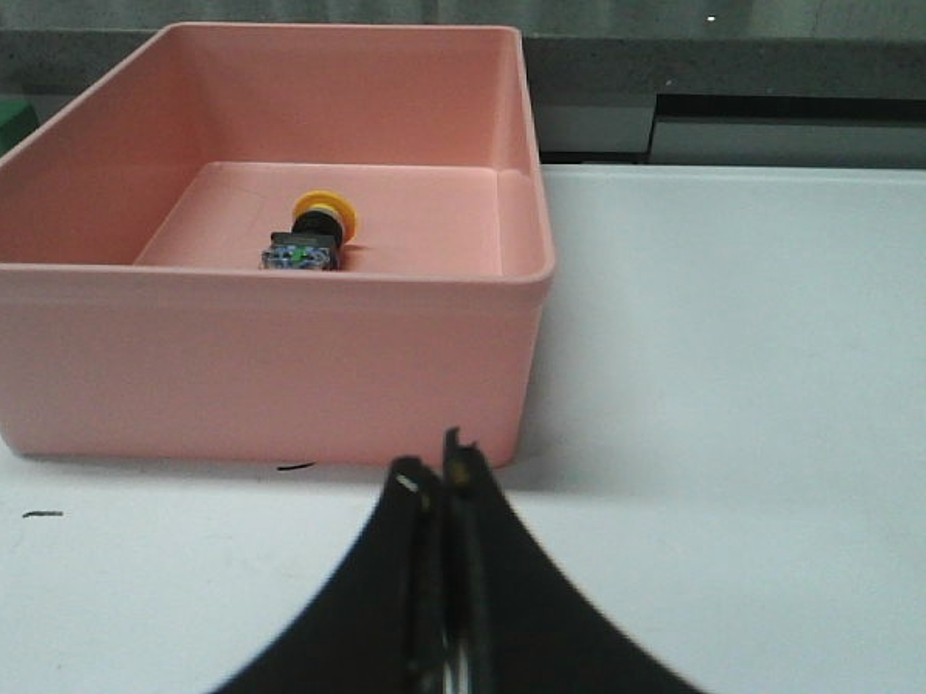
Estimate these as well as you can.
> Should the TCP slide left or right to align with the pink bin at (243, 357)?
left
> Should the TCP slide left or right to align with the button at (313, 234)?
left
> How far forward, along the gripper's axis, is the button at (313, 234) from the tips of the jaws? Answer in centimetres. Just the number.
31.4
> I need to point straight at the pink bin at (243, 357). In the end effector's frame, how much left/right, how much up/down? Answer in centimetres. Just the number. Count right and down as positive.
-7.3, 4.9
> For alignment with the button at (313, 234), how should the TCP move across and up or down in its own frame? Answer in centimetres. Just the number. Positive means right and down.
-6.8, 4.2
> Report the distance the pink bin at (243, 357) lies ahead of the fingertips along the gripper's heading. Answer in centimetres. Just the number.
16.5
